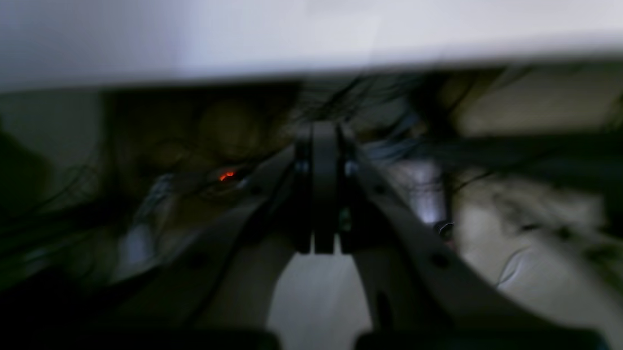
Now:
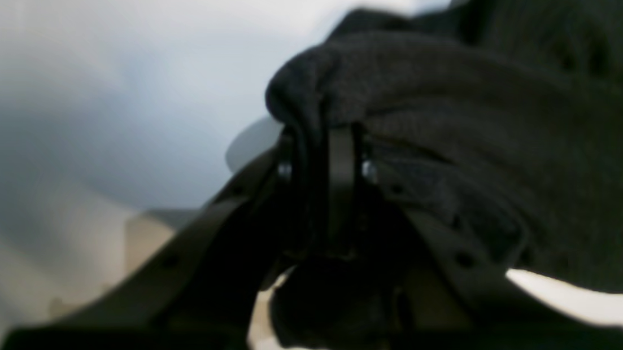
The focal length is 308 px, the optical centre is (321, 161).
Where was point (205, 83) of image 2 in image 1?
out of view
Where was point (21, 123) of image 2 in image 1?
out of view
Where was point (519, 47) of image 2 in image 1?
out of view
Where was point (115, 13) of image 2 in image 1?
out of view
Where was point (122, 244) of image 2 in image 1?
out of view
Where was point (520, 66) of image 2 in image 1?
out of view
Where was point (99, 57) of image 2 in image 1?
out of view
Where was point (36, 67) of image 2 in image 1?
out of view
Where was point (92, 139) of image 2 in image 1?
out of view
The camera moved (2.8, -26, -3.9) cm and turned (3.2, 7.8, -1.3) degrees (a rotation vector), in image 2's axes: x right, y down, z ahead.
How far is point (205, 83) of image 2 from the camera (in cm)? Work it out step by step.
In image 1: out of view, so can't triangulate
Depth ≈ 17.2 cm
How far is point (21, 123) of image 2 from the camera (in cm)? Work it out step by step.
In image 1: out of view, so can't triangulate
Depth ≈ 16.7 cm
